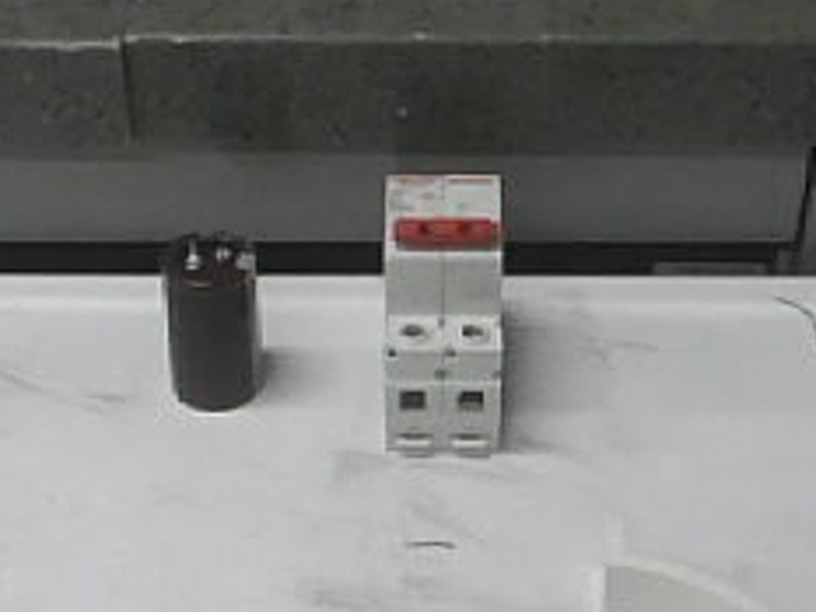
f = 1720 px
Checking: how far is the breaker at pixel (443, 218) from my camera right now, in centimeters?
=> 50.7 centimeters
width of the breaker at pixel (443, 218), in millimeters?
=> 33 millimeters
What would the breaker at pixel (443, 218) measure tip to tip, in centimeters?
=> 8.3 centimeters
